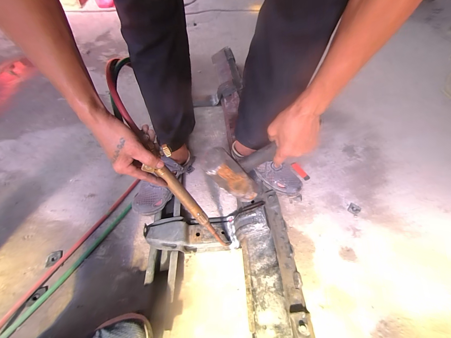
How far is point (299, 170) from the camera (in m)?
0.72
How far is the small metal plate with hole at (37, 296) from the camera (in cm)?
46.6
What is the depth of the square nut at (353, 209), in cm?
64.1
